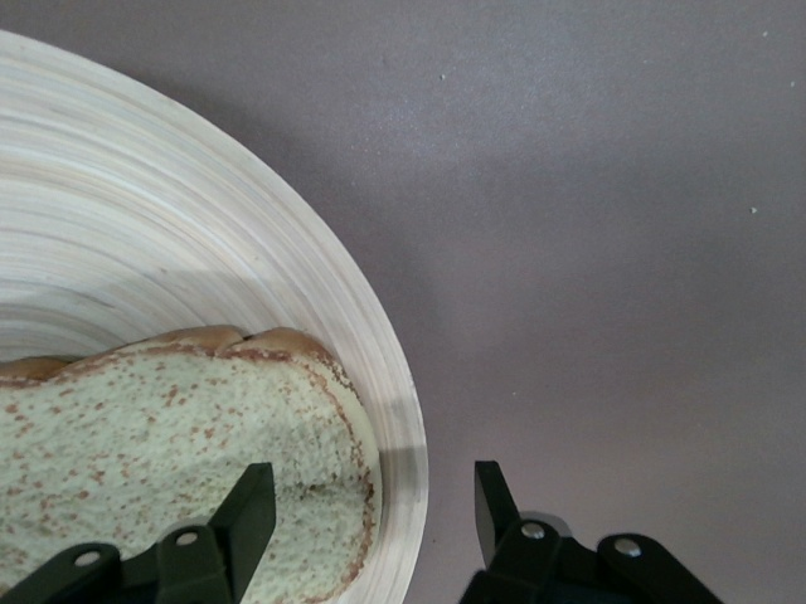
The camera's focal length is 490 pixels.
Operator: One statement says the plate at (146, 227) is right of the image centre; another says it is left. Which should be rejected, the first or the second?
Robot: the first
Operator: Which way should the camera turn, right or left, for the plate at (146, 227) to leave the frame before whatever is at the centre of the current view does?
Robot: right
